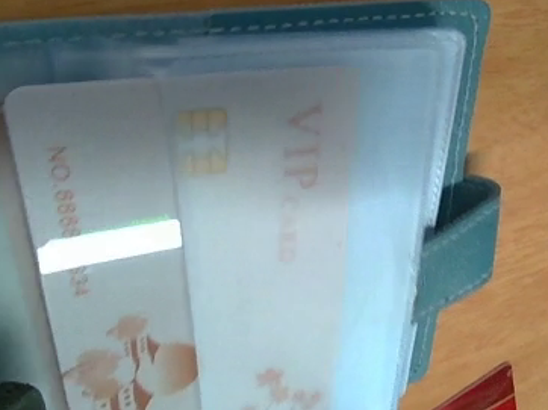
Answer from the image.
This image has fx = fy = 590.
For this image, determine the depth of pixel [513, 26].
a) 0.059 metres
b) 0.028 metres
c) 0.125 metres
d) 0.013 metres
Answer: c) 0.125 metres
What's the camera's distance to pixel [61, 150]?
a) 0.027 metres
b) 0.015 metres
c) 0.089 metres
d) 0.049 metres
Answer: c) 0.089 metres
what depth is pixel [156, 61] at
a) 0.089 metres
b) 0.180 metres
Answer: a) 0.089 metres
How far off is pixel [291, 152] from whoever took this picture?
a) 0.026 metres
b) 0.102 metres
c) 0.051 metres
d) 0.013 metres
Answer: b) 0.102 metres
How much distance separates the camera from pixel [391, 49]?
a) 0.047 metres
b) 0.213 metres
c) 0.100 metres
Answer: c) 0.100 metres
Tell me how far it is between pixel [61, 150] and pixel [391, 49].
a) 0.056 metres
b) 0.019 metres
c) 0.011 metres
d) 0.032 metres
Answer: a) 0.056 metres
Give me the depth of pixel [150, 211].
a) 0.098 metres
b) 0.058 metres
Answer: a) 0.098 metres
